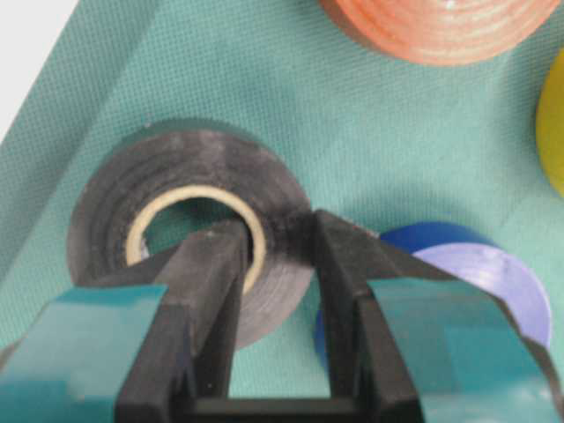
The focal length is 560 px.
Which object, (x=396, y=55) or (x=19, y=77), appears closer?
(x=19, y=77)

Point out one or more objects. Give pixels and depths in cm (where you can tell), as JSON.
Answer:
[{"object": "blue roll", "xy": [476, 265], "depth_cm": 11.4}, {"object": "yellow roll", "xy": [554, 123]}, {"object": "green cloth", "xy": [370, 132], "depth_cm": 17.0}, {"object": "orange roll", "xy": [441, 26], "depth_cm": 14.5}, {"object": "black tape roll", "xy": [189, 225]}]

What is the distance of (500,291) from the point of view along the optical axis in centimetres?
10.0

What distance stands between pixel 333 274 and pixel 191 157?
1.84 inches

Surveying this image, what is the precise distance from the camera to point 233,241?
108mm

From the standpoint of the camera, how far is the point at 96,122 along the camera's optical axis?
0.156 meters

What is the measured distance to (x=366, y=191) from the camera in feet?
0.578

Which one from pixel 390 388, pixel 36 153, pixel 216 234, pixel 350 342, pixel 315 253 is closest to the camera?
pixel 390 388

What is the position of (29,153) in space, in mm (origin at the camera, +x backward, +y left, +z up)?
(-155, 68, 15)

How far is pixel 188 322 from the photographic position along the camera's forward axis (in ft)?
0.233

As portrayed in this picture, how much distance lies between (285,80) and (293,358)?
9.3cm

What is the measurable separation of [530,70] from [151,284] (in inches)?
5.64

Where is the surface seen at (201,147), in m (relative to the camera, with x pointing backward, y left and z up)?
(-0.125, 0.016, 0.013)

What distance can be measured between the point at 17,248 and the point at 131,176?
61 mm

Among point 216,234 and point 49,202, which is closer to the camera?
point 216,234

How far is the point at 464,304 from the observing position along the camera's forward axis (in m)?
0.068

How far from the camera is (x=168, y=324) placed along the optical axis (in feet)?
0.222

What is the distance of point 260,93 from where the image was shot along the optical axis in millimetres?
161
